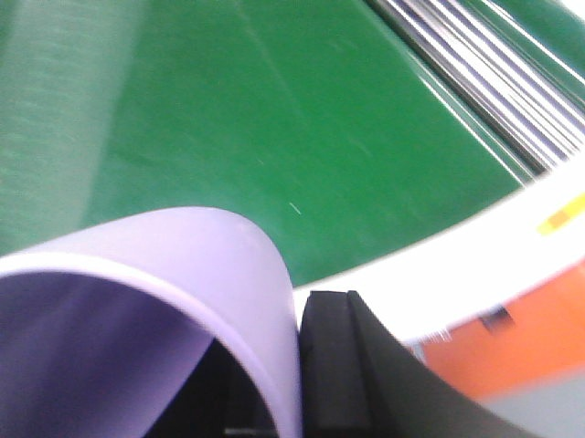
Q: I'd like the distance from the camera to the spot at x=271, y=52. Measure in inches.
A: 19
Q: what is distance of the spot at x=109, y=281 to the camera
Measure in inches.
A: 6
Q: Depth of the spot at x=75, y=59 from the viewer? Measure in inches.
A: 21
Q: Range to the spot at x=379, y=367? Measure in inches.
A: 3
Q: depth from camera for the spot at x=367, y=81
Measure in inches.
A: 18
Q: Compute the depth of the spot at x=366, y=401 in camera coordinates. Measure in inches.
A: 3
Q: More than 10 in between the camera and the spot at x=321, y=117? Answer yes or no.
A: yes
